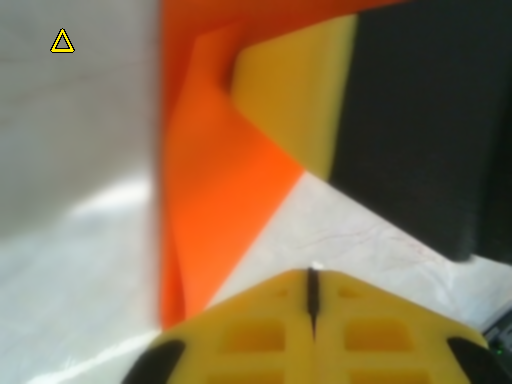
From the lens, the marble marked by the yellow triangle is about 0.083 m away.
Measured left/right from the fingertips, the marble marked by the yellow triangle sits 0.050 m left.
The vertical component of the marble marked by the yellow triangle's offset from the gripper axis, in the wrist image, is 0.053 m up.
